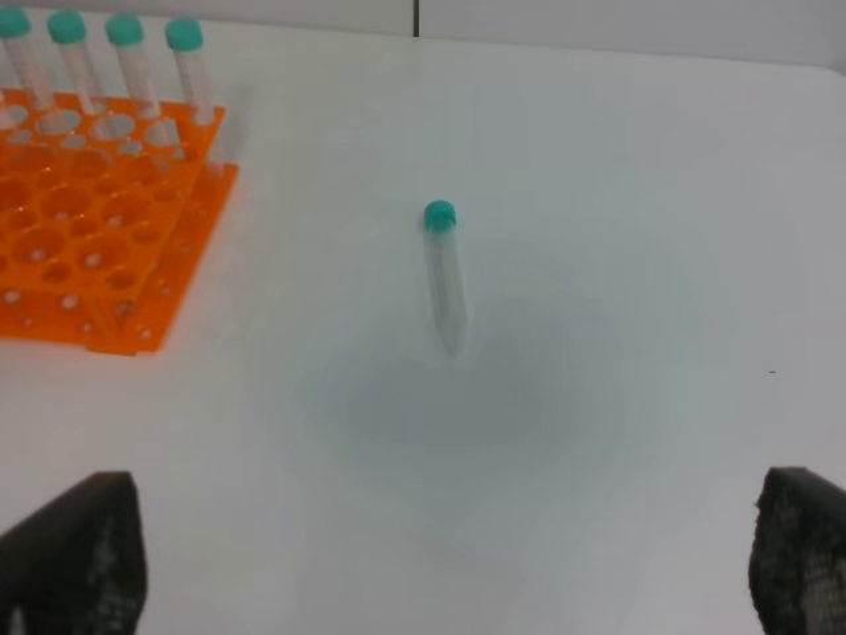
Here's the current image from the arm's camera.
[request] What's the distance from my viewpoint to the green cap at (x=183, y=33)? Tell me briefly.
[reply] Maybe 0.466m.
[request] Based on this photo, what's the distance between the green cap at (x=183, y=33) and the test tube at (x=442, y=241)? Tell me briefly.
[reply] Around 0.190m, point to point.
[request] Tell me the width of the test tube at (x=442, y=241) in the real world. Tell me briefly.
[reply] I'd put it at 0.020m.
